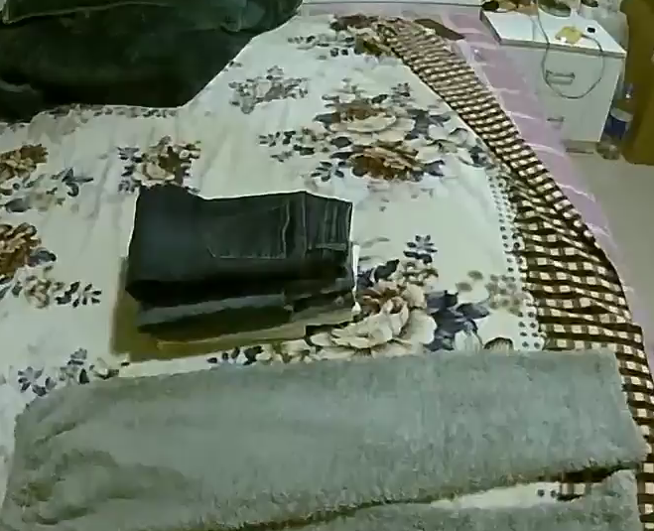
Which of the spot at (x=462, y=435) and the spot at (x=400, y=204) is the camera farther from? the spot at (x=400, y=204)
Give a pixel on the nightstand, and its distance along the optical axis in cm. (x=557, y=62), 193.0 centimetres
